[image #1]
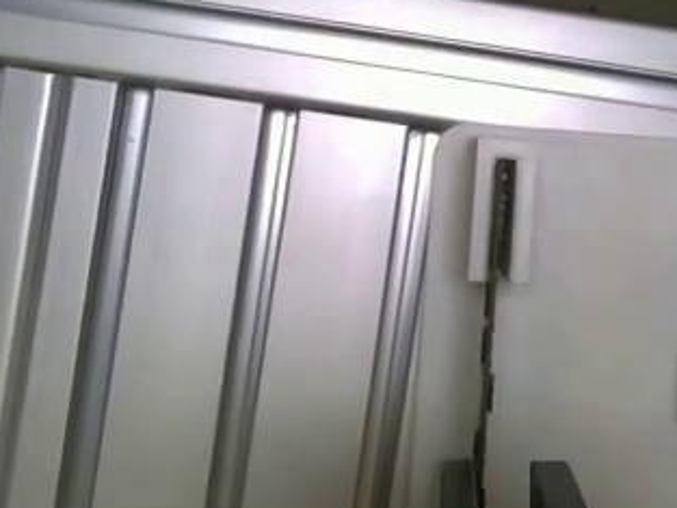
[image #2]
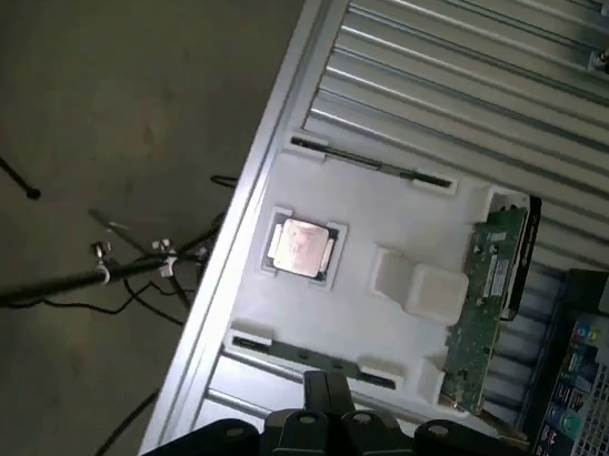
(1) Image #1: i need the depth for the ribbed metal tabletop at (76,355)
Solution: 0.242 m.
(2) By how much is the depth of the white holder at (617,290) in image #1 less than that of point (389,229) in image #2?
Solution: 0.152 m.
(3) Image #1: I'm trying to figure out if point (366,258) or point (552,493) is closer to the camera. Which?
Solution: Point (552,493).
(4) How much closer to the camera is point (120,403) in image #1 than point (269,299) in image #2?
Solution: 0.128 m.
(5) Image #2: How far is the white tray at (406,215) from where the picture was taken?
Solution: 0.374 m.
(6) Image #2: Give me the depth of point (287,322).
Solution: 0.370 m.
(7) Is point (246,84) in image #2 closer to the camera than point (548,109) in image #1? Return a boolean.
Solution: False
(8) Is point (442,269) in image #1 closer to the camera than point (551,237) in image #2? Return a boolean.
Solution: True
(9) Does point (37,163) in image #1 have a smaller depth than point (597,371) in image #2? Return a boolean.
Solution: True
